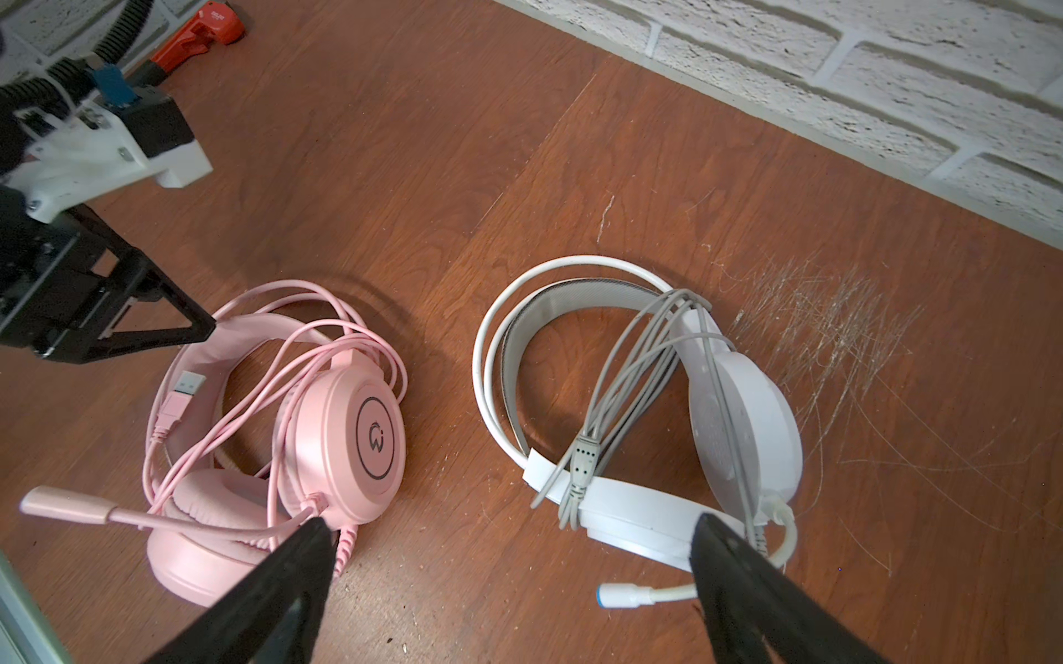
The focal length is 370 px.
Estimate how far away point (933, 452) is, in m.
0.278
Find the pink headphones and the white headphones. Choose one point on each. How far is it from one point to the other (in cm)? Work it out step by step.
Pink headphones: pixel (360, 455), depth: about 23.6 cm
White headphones: pixel (747, 439), depth: about 20.5 cm
Offset across the image: about 22.6 cm
Depth offset = 23.6 - 20.5 = 3.1 cm
Distance = sqrt(offset across the image^2 + depth offset^2) = sqrt(22.6^2 + 3.1^2) = 22.8 cm
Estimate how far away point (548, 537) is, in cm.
28.0
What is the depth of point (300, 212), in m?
0.390
